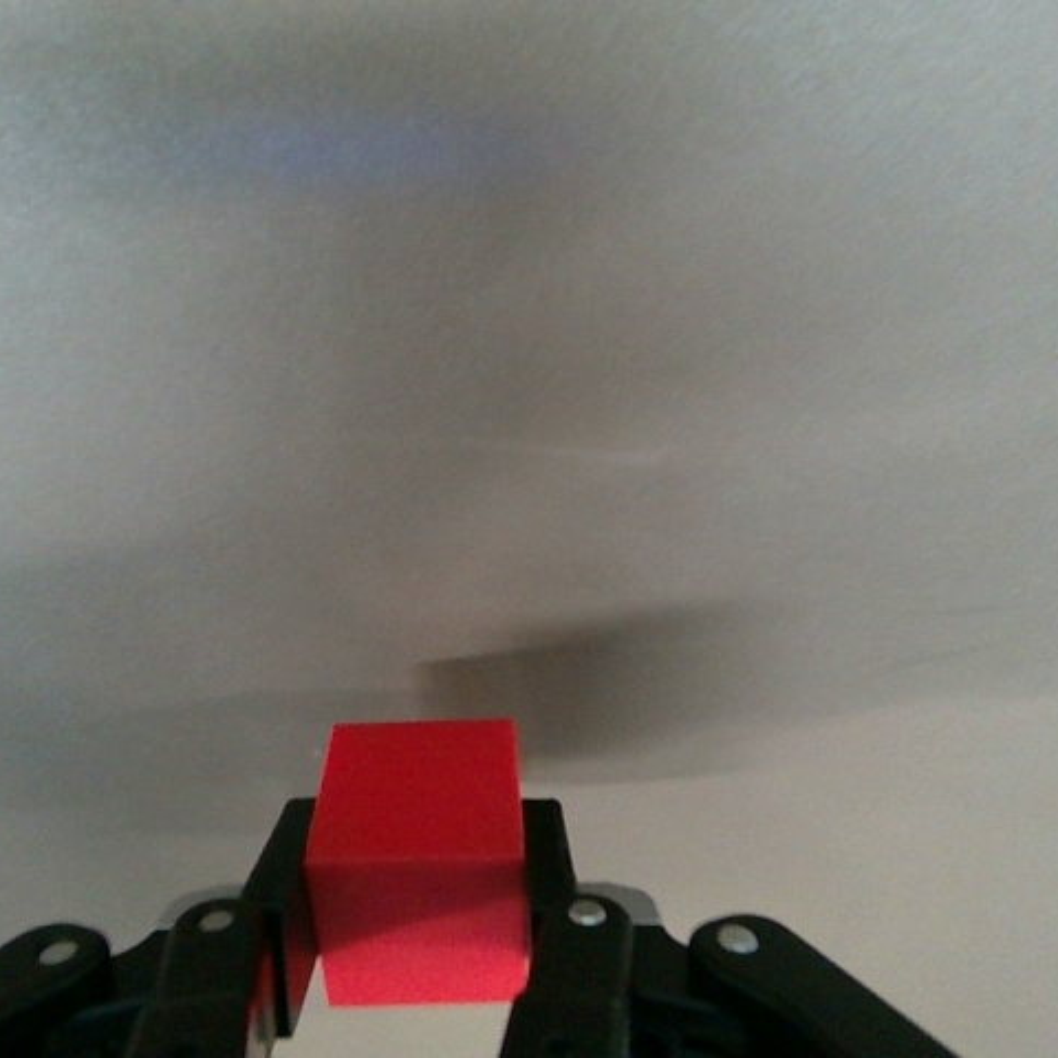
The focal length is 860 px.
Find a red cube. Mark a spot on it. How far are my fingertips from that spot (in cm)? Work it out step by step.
Where the fingertips would meet: at (422, 843), depth: about 16.4 cm
Red cube: at (417, 887), depth: about 13.0 cm
Ahead = object depth - fingertip depth = 13.0 - 16.4 = -3.4 cm
Right of the fingertips: about 0.1 cm
Down from the fingertips: about -0.6 cm
Straight-line distance = sqrt(ahead^2 + right^2 + down^2) = sqrt((-3.4)^2 + 0.1^2 + (-0.6)^2) = 3.5 cm
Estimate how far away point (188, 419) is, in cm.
14.7
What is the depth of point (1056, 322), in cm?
12.9
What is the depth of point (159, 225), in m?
0.13
